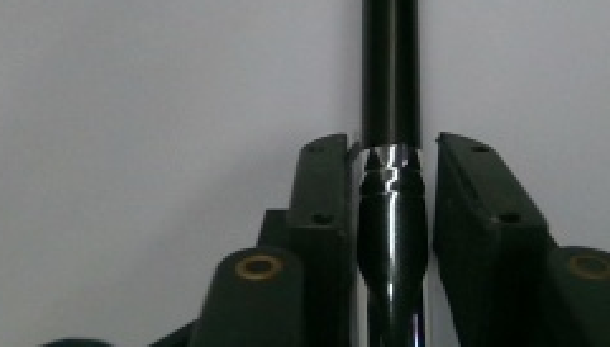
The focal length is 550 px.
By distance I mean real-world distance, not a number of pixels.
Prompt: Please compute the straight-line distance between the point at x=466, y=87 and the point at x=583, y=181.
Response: Around 3.1 centimeters, point to point.

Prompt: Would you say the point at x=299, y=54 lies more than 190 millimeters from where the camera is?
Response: no

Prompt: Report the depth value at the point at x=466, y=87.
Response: It's 11.7 centimeters away.

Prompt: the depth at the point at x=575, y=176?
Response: Roughly 11.2 centimeters from the viewpoint.

